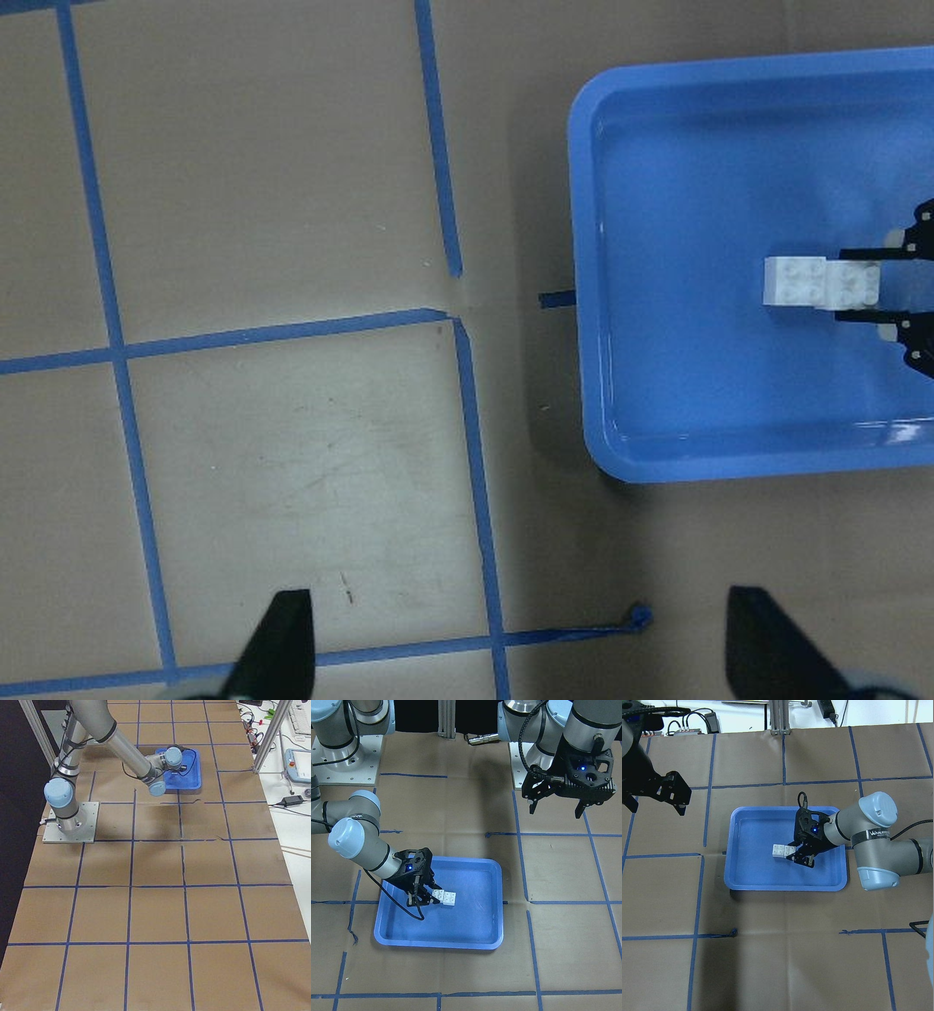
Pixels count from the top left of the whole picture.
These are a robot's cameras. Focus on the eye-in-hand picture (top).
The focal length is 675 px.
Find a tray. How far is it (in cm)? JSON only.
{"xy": [701, 191], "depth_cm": 45.6}
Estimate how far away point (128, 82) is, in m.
0.46
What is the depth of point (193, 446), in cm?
48.1
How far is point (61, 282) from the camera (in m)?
0.47
